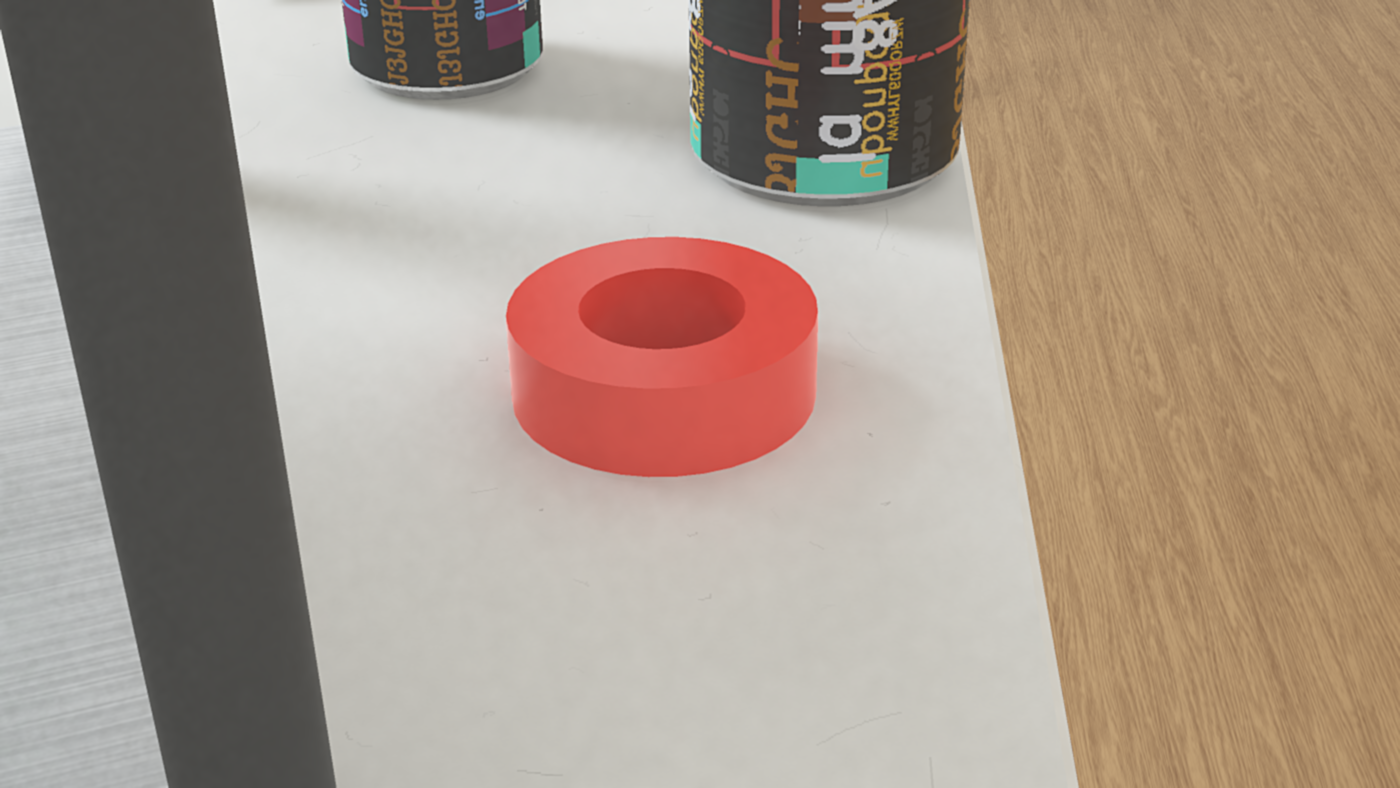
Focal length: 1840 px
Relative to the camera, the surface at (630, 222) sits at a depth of 42.4 centimeters.
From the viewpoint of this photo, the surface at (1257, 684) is 142.2 centimeters away.
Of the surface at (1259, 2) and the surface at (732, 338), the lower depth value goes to the surface at (732, 338).
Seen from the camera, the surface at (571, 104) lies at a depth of 48.4 centimeters.
